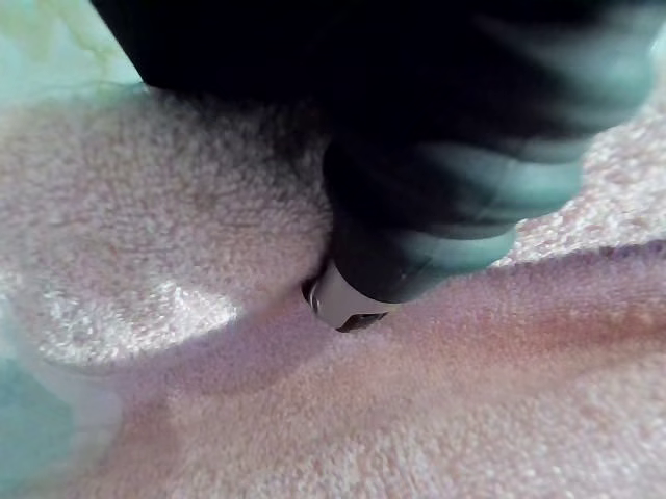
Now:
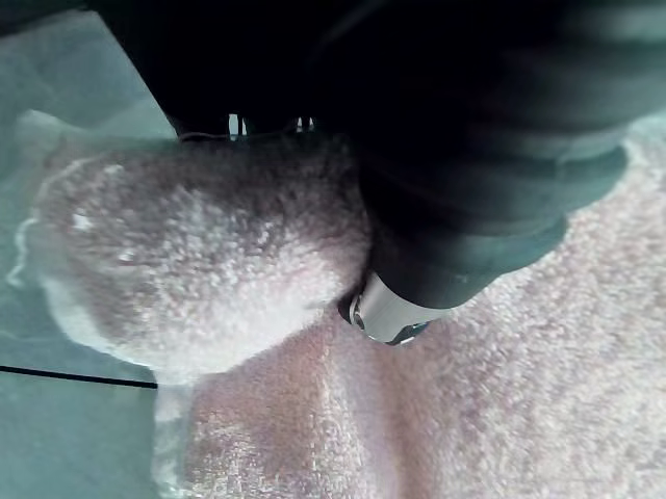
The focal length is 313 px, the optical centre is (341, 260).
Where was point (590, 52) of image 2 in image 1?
on the gripper
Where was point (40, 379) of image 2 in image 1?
out of view
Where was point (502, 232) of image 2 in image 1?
on the gripper
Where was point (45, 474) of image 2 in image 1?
out of view
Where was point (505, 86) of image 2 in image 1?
on the gripper
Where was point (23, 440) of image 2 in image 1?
out of view
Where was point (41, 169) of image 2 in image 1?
out of view
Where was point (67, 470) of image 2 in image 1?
out of view
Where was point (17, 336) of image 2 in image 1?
out of view
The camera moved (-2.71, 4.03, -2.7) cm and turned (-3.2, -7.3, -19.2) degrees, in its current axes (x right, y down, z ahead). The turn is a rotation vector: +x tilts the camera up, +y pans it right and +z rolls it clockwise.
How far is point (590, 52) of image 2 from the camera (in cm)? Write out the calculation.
In image 1: it moves with the camera, so can't triangulate
Depth by eye ~ 3.9 cm
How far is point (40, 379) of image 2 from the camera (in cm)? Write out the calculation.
In image 1: out of view, so can't triangulate
Depth by eye ~ 22.7 cm
